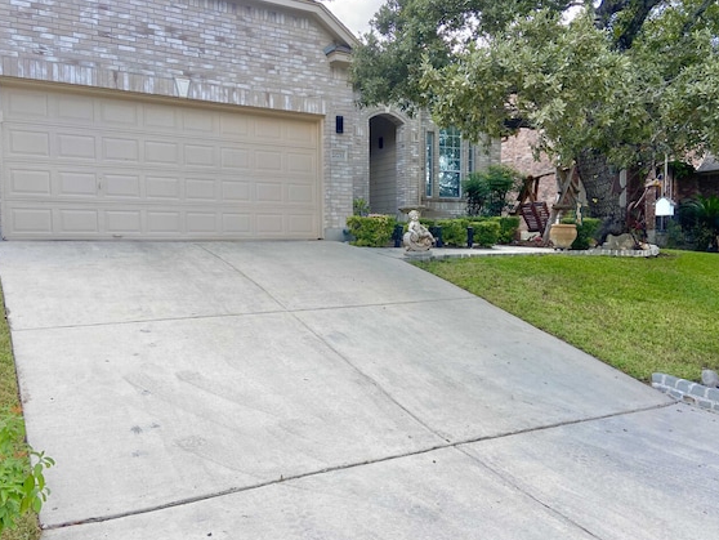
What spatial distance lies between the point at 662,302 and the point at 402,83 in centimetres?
495

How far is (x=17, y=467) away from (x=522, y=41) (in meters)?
6.39

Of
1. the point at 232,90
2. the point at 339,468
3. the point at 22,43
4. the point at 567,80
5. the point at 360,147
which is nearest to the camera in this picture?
the point at 339,468

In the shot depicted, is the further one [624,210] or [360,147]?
[360,147]

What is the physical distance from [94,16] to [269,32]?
2906 millimetres

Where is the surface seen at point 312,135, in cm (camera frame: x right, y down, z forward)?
(-90, -256, 1084)

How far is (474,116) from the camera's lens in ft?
22.9

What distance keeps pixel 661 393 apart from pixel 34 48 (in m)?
9.30

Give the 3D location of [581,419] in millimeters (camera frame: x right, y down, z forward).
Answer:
(1594, 1072, 4073)

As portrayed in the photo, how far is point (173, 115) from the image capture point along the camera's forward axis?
9629 mm

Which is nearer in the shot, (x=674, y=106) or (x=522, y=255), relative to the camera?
(x=674, y=106)

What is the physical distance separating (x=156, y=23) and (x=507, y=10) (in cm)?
561

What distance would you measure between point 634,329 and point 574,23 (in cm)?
341

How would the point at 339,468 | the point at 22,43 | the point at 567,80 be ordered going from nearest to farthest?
the point at 339,468 < the point at 567,80 < the point at 22,43

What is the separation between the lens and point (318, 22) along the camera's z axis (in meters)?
10.6

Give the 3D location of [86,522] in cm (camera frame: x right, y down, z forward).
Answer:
(-122, 114, 254)

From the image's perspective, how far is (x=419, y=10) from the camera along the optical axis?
793 cm

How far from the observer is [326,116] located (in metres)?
10.7

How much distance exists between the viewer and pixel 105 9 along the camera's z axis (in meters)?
8.89

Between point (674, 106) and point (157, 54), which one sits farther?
point (157, 54)

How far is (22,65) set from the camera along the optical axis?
827 centimetres

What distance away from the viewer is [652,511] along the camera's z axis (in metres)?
2.86

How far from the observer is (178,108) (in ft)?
31.6
